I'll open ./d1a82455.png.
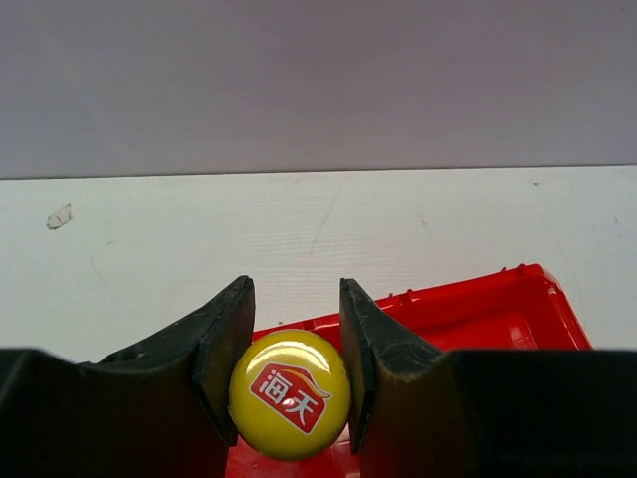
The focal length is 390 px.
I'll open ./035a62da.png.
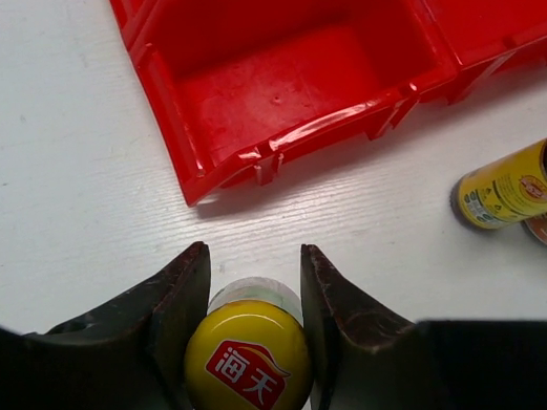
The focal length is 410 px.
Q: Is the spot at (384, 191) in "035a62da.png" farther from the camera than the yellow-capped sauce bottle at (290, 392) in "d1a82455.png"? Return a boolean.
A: true
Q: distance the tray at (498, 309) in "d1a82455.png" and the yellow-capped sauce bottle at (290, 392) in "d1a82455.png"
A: about 0.290 meters
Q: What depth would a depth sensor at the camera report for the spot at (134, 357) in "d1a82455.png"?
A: about 0.073 meters
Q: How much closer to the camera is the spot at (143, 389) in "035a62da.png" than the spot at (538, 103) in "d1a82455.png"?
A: 0.276 meters
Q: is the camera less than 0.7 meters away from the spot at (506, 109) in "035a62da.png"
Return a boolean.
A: true
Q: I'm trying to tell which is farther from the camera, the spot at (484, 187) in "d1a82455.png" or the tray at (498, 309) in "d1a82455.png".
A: the spot at (484, 187) in "d1a82455.png"
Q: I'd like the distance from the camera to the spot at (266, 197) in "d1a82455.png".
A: about 0.414 meters
